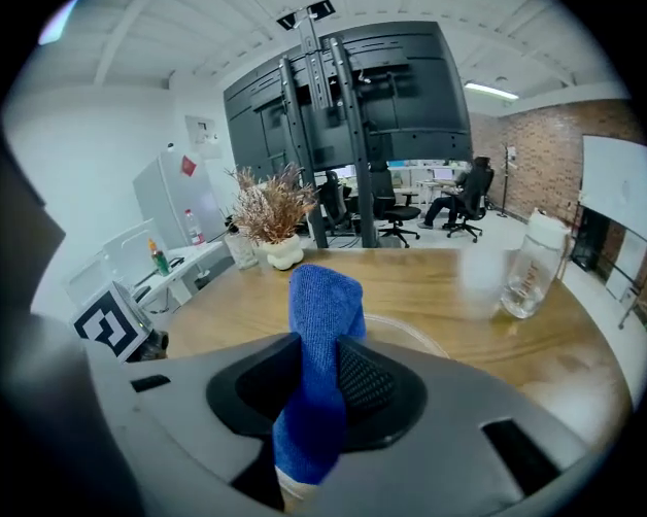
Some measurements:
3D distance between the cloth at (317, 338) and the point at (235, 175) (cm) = 40.0
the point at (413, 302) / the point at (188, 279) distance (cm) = 148.1
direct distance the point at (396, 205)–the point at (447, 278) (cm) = 211.1
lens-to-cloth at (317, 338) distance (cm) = 9.6
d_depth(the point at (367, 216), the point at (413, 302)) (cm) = 31.0
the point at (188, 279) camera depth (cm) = 102.3
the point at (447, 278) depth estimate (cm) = 27.8
